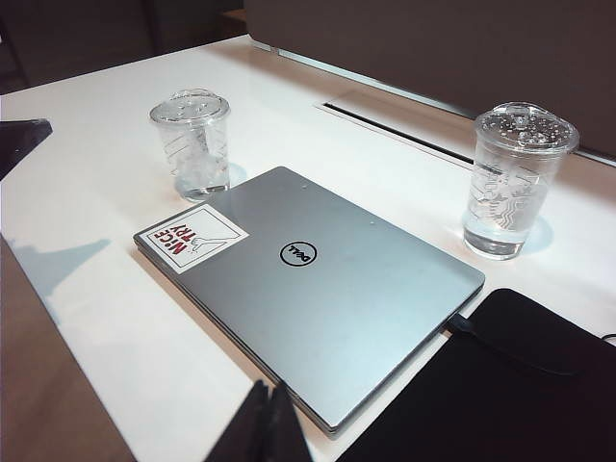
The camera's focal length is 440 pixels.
Measured from the camera, the farther of the coffee cup at x=193, y=145 and the laptop at x=318, y=288 is the coffee cup.
The distance of the laptop at x=318, y=288 from the coffee cup at x=193, y=145 is about 23.8 centimetres.
Ranking the point at x=203, y=387 and the point at x=121, y=53 by depth, the farther comes out as the point at x=121, y=53.
A straight line from the point at x=289, y=260 to the point at x=121, y=53 would be 265.4 centimetres long.
The point at x=56, y=67 sits 242.6 centimetres from the camera.
Relative to the camera, the point at x=289, y=260 sits at a depth of 46.8 centimetres.
The point at x=56, y=67 and the point at x=345, y=88 are 220.1 centimetres apart.
The camera is separated from the point at x=205, y=370 by 38.4 centimetres.
